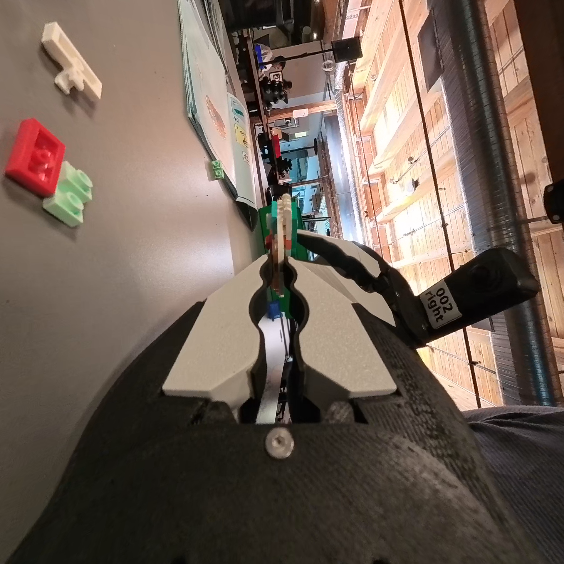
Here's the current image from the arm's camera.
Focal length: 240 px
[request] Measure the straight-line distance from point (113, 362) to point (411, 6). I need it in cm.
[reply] 584.5 cm
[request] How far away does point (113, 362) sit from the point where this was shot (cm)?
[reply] 7.5 cm
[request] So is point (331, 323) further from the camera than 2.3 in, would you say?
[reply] yes
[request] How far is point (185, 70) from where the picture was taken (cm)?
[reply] 18.7 cm
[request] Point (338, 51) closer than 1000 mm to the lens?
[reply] no
